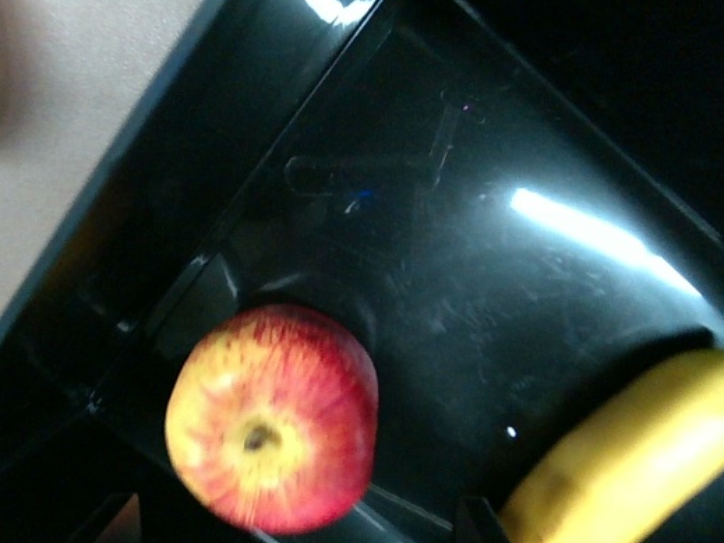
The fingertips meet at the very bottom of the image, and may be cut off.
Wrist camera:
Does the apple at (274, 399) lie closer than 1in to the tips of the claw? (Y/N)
N

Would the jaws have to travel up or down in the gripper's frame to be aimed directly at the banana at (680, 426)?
Go up.

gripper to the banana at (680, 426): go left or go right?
I'd say right.

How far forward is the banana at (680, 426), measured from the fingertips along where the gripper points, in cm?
Around 2.1cm forward.

